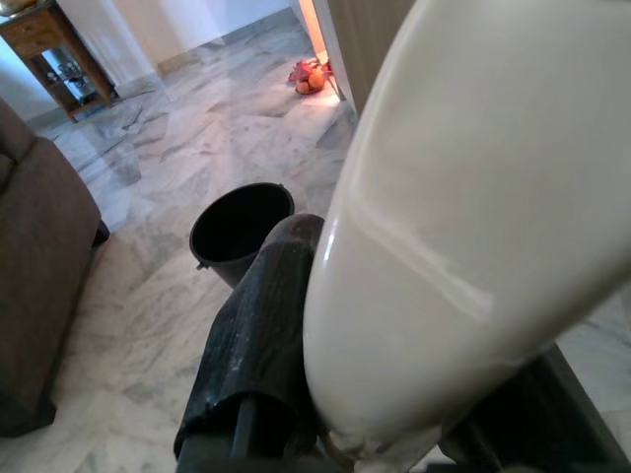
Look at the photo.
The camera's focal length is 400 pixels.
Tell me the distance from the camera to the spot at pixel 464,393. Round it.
6 cm.

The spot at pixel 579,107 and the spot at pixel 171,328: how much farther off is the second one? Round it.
109 cm.

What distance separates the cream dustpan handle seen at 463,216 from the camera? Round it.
6 cm.

